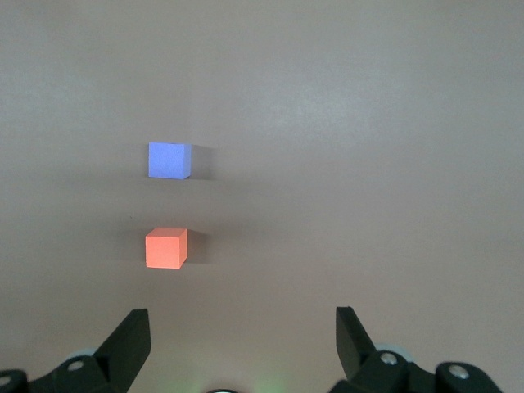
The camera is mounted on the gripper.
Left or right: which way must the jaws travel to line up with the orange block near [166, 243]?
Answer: left
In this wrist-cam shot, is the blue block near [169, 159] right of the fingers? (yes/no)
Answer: no
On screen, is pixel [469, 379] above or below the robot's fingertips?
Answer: below
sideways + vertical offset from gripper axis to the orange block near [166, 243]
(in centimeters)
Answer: 16.2 to the left and 7.1 down
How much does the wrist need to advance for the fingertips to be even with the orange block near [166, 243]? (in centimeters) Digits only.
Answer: 40.7
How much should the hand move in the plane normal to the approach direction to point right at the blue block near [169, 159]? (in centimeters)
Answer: 14.7 to the left and 8.1 up
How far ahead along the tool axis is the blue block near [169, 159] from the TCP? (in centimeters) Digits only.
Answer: 39.4
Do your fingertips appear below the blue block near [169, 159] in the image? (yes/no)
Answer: yes
